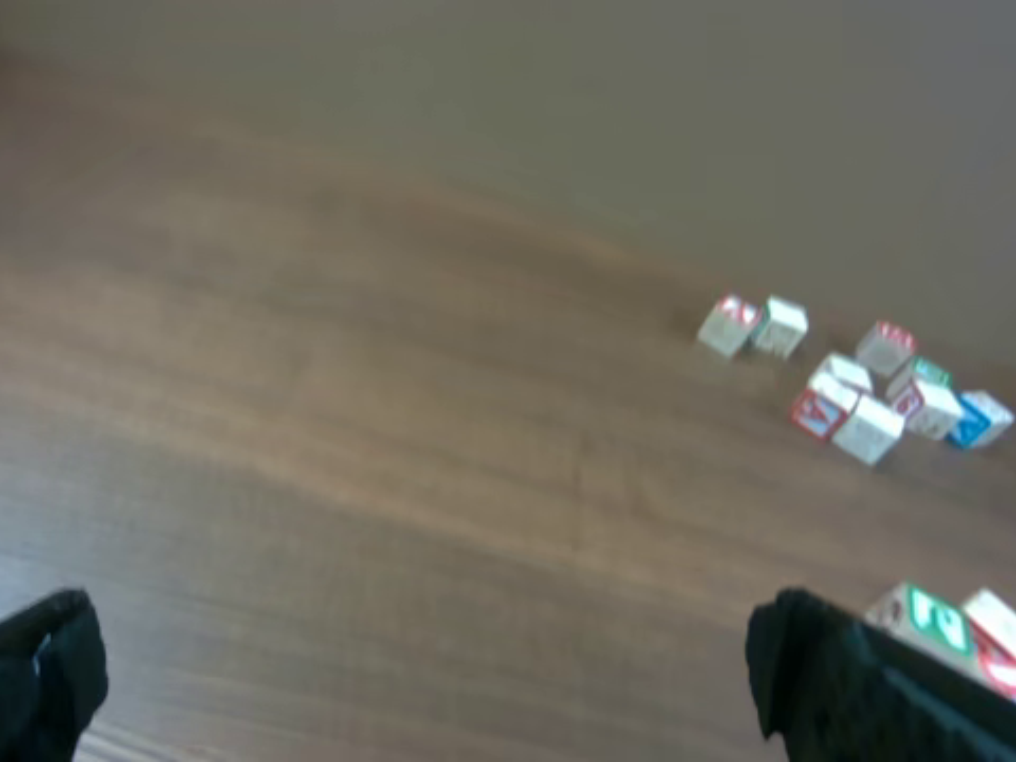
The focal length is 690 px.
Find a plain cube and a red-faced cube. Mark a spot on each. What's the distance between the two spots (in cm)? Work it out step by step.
Plain cube: at (866, 434), depth ≈ 44.9 cm
Red-faced cube: at (824, 405), depth ≈ 45.5 cm
Offset across the image ≈ 3.2 cm
Depth offset = 45.5 - 44.9 = 0.6 cm
Distance = sqrt(offset across the image^2 + depth offset^2) = sqrt(3.2^2 + 0.6^2) = 3.3 cm
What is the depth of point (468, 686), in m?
0.264
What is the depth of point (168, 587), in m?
0.261
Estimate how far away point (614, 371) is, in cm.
45.6
